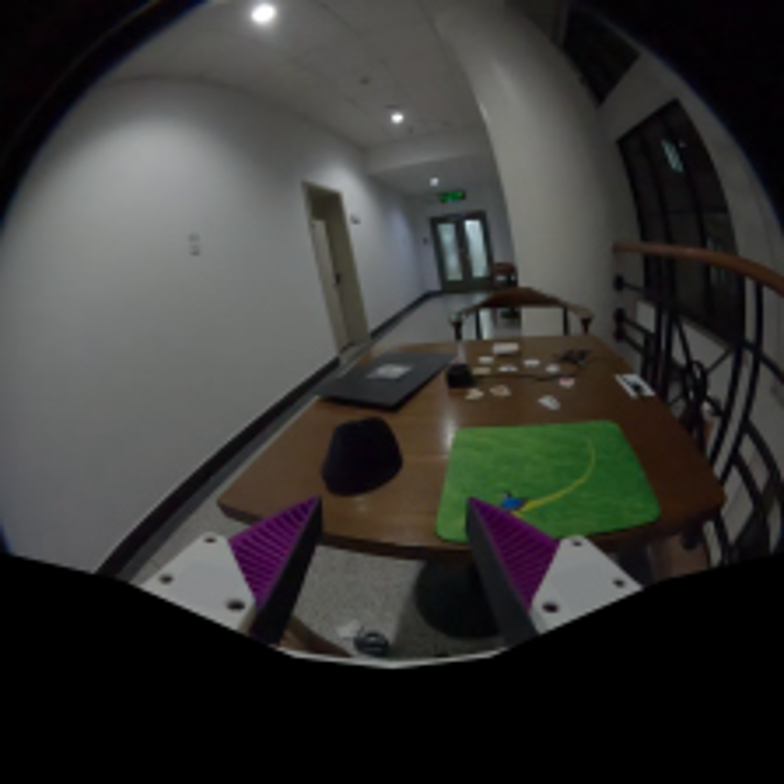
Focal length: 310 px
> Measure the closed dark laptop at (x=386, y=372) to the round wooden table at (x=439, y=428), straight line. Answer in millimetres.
Approximately 274 mm.
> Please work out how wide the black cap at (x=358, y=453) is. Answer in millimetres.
I'd estimate 94 mm.
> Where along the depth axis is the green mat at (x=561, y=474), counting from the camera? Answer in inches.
Somewhere near 12.4 in.
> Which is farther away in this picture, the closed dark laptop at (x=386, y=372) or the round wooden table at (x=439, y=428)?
The closed dark laptop lies farther out.
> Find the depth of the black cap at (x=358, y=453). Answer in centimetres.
About 36.7 cm from the camera.
